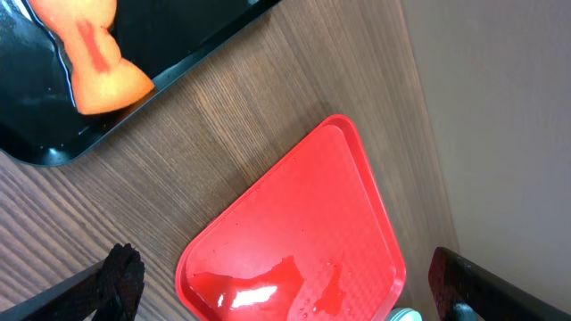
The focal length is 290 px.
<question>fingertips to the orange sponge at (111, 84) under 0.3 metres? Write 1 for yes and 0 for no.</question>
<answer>1</answer>
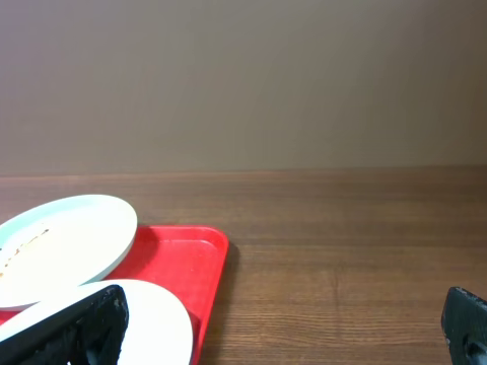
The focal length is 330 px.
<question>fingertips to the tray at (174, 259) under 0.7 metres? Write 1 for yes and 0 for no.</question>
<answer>1</answer>
